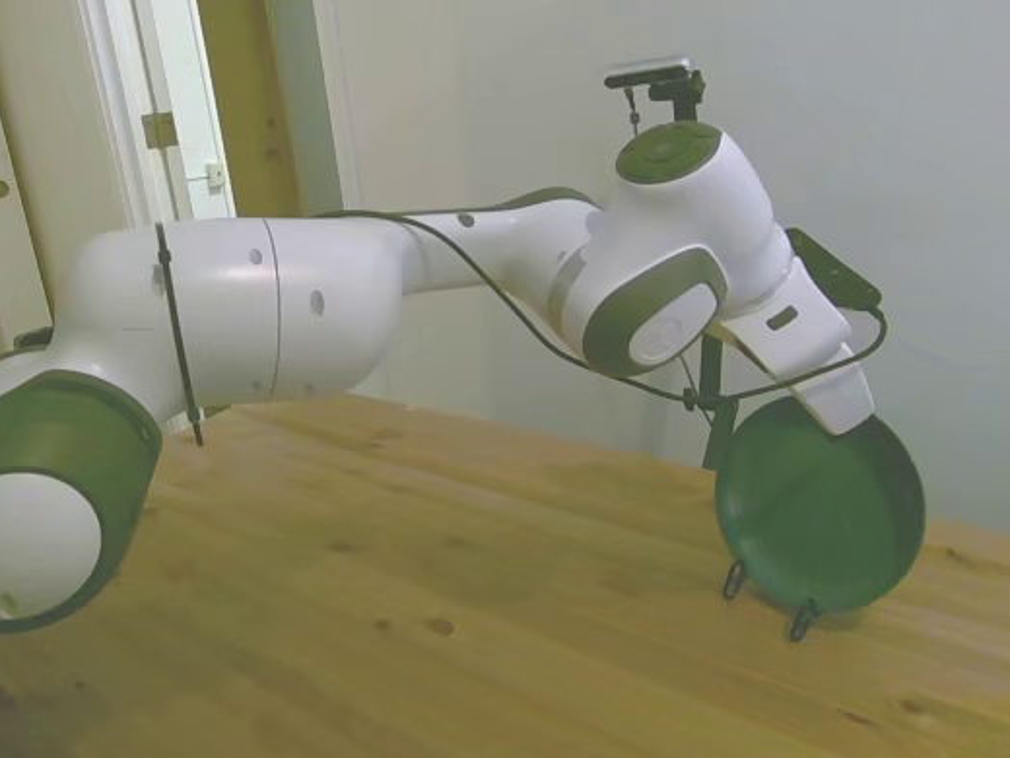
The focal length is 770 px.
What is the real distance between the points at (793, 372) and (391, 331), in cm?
29.4
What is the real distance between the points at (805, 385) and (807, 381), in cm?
0.3
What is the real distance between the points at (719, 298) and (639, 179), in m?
0.099
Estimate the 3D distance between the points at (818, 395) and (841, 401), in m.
0.019
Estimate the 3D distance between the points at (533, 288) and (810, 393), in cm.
20.9
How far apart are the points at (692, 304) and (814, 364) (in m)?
0.108
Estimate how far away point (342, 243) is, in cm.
44.5
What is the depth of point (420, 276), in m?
0.566
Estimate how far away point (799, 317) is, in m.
0.542
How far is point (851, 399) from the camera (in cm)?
55.1
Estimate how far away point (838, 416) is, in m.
0.558
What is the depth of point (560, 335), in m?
0.555
